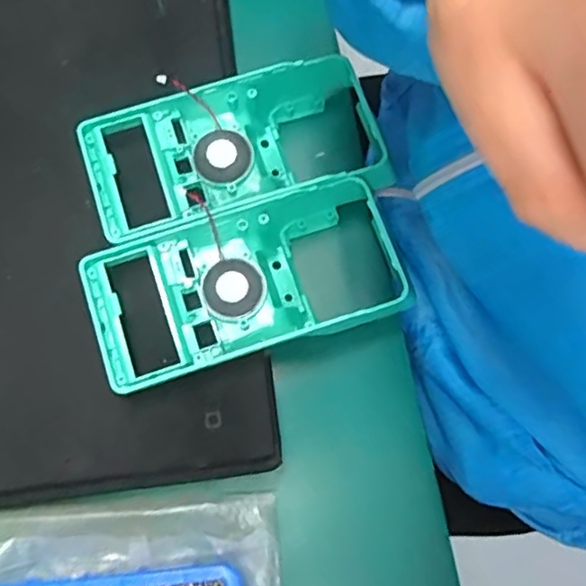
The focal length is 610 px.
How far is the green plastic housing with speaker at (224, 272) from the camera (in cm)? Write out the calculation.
Edges: (91, 326), (388, 237)
True span ≈ 17.6 cm
Apparent span = √((388 − 91)² + (326 − 237)²) = 310 px
Depth = focal length × true span ÷ apparent span = 610 × 17.6 ÷ 310 = 34.6 cm
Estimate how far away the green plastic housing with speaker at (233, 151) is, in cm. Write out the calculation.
Edges: (87, 177), (372, 116)
True span ≈ 17.6 cm
Apparent span = √((372 − 87)² + (177 − 116)²) = 291 px
Depth = focal length × true span ÷ apparent span = 610 × 17.6 ÷ 291 = 36.9 cm
